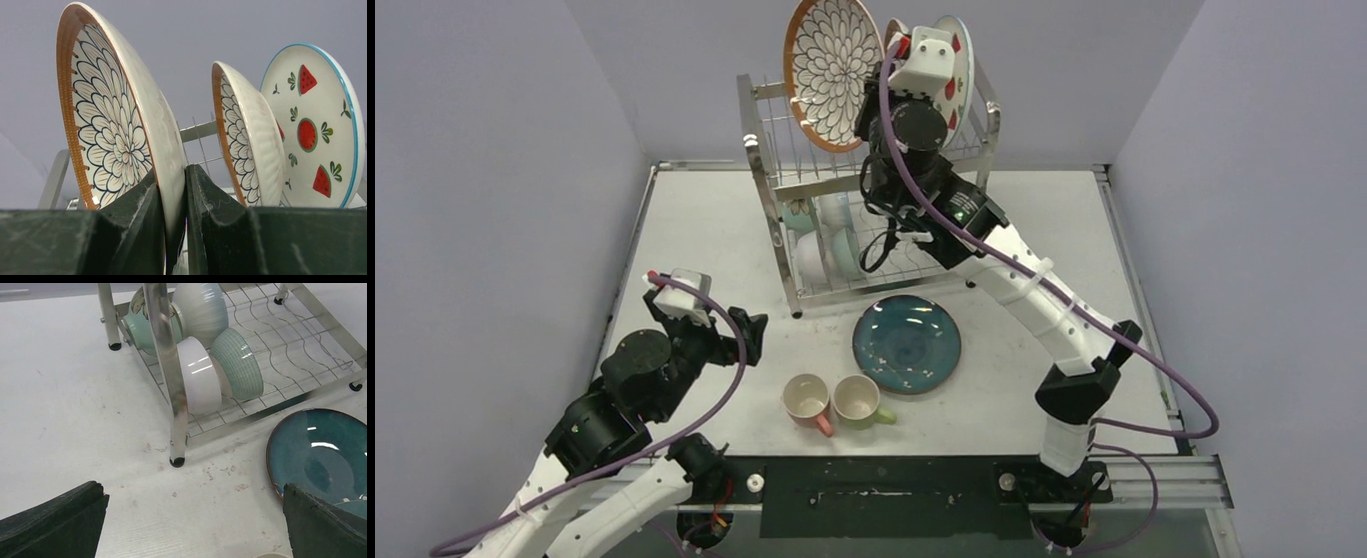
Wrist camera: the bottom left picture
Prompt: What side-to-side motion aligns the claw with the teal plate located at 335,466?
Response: 215 mm right, approximately.

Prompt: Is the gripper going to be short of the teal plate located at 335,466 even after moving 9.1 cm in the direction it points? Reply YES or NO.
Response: YES

